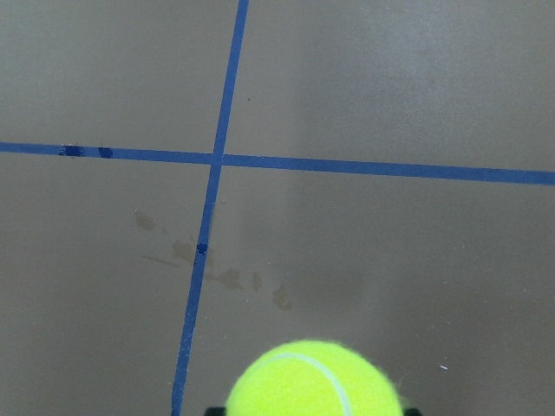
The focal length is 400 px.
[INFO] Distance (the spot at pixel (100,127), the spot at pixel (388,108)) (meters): 0.271
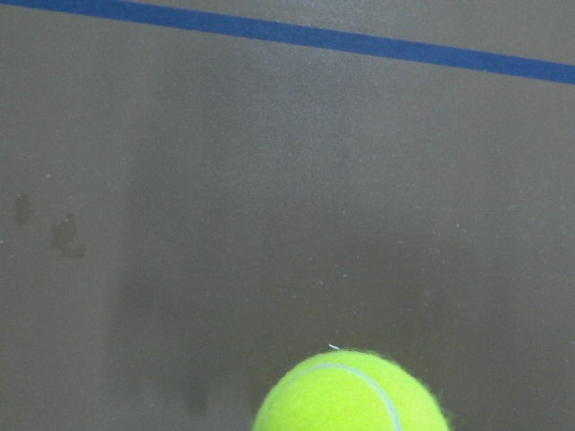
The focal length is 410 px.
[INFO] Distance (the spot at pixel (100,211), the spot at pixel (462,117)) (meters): 0.177
